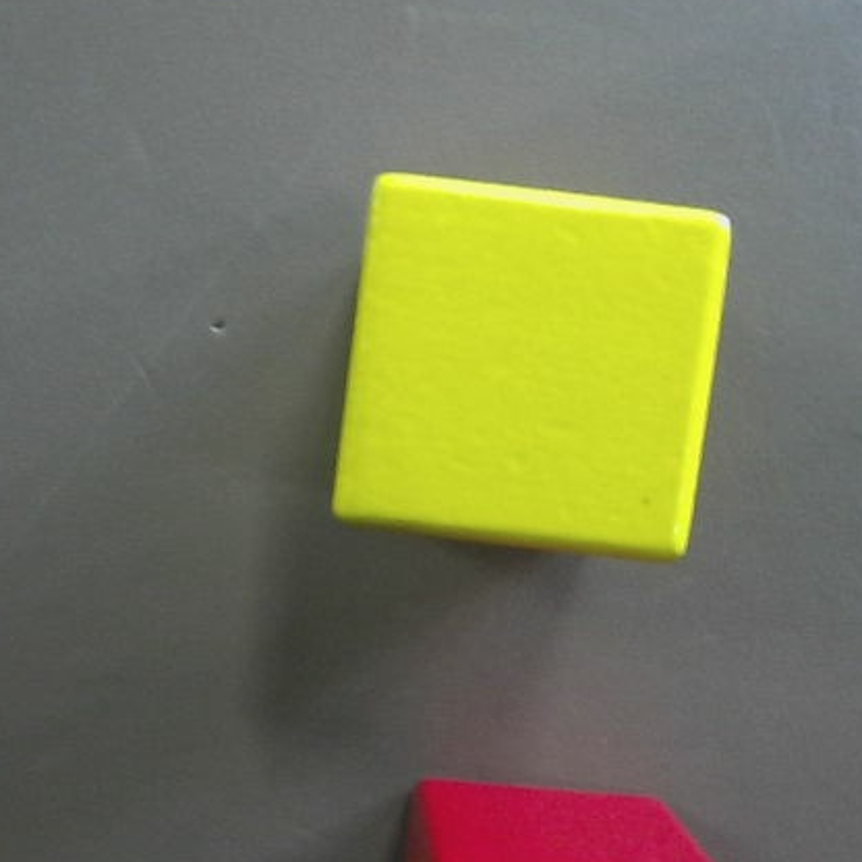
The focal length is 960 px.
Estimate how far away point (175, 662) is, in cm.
18.4
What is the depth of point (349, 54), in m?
0.18
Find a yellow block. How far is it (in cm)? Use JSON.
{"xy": [533, 369], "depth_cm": 13.0}
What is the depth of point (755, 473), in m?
0.18
